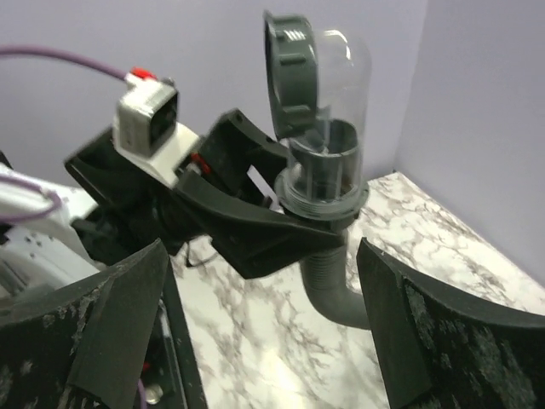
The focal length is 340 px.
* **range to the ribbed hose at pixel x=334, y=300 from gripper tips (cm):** 19.2
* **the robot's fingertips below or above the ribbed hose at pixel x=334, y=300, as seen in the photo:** above
